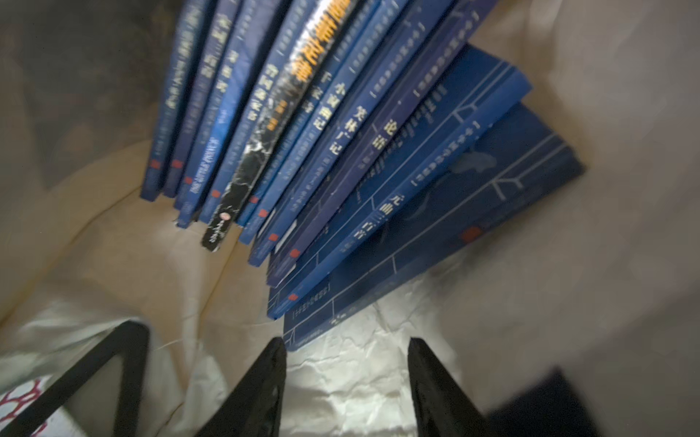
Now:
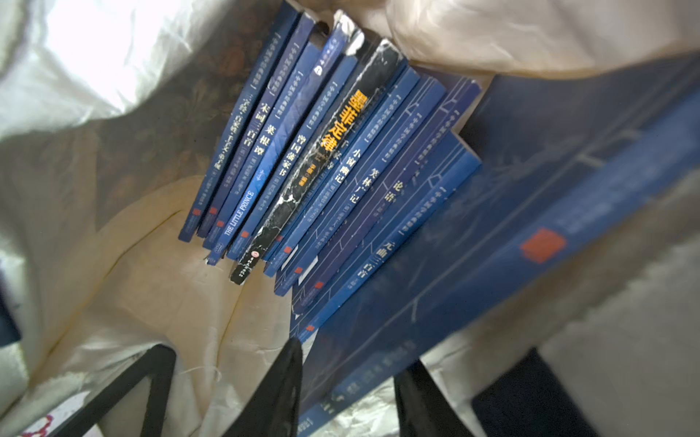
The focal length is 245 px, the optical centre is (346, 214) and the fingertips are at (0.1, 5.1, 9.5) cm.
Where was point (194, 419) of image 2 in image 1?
[177, 395]
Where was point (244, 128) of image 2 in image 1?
[199, 50]
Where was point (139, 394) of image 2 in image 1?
[110, 374]
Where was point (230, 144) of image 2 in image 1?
[182, 74]
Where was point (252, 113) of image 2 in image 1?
[206, 28]
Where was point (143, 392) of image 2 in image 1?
[114, 371]
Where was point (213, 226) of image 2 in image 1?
[180, 183]
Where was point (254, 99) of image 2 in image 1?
[206, 7]
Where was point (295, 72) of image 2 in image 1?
out of view
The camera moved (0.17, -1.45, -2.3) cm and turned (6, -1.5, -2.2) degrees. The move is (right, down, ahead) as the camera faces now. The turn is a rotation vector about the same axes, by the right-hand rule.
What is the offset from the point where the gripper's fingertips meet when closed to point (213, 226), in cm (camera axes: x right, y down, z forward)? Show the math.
Match in image 1: (180, 183)
Lens distortion: small, but non-square pixels can throw off triangulation
Depth by eye ≈ 18.5 cm
Right of the camera = (x - centre x) · depth / focal length = (213 - 346) · 18.5 / 245 = -10.0 cm
Down from the camera = (y - centre y) · depth / focal length = (226 - 214) · 18.5 / 245 = 0.9 cm
From the fingertips = (right, down, depth) - fingertips = (-10.0, 0.9, 18.5) - (0.1, 5.1, 9.5) = (-10.1, -4.2, 9.0) cm
Between the fingers? no
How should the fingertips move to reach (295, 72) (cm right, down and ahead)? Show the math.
Match in image 1: out of view, so can't triangulate
Depth by eye ≈ 13.0 cm
Right of the camera ≈ -2.7 cm
Down from the camera ≈ -7.0 cm
From the fingertips = (right, down, depth) - fingertips = (-2.7, -7.0, 13.0) - (0.1, 5.1, 9.5) = (-2.8, -12.1, 3.5) cm
Between the fingers? no
